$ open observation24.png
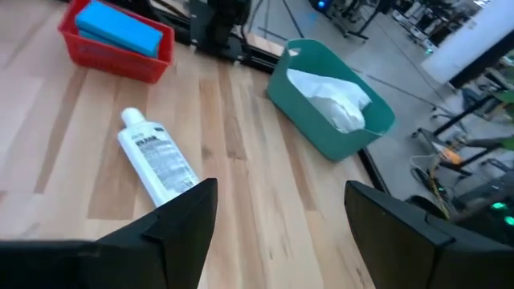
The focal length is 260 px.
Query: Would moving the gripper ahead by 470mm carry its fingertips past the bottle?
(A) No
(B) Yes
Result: B
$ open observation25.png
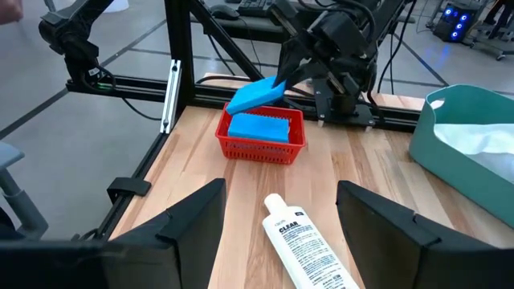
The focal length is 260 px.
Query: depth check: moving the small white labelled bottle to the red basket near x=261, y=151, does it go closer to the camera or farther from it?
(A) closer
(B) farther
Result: B
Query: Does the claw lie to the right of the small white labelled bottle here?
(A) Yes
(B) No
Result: B
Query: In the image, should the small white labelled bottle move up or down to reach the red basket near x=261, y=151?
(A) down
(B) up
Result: B
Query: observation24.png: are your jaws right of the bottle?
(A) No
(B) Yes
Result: B
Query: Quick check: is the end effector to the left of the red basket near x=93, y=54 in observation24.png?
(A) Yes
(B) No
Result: B
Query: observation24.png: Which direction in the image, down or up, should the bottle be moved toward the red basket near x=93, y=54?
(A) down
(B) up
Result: B
